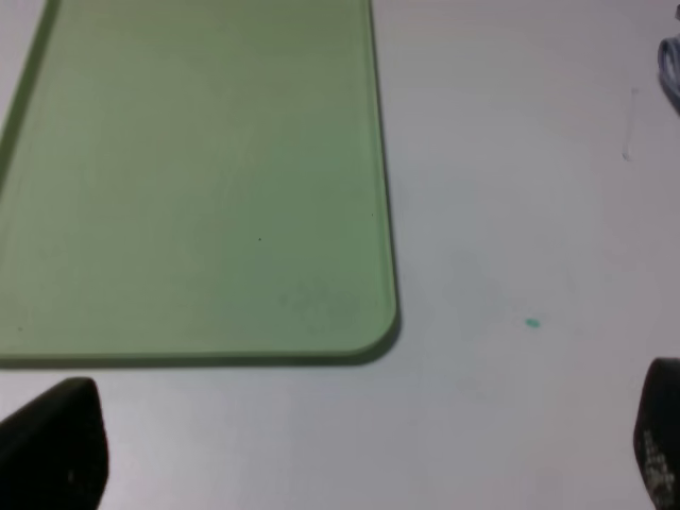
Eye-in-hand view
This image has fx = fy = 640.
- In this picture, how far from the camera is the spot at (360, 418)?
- 14.3 in
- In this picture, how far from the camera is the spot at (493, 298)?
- 16.1 in
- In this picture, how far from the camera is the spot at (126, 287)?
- 15.7 in
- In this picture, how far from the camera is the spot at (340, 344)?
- 15.2 in
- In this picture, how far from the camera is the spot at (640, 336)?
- 15.8 in
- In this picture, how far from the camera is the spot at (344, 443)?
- 14.0 in
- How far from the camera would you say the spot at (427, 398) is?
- 14.6 in
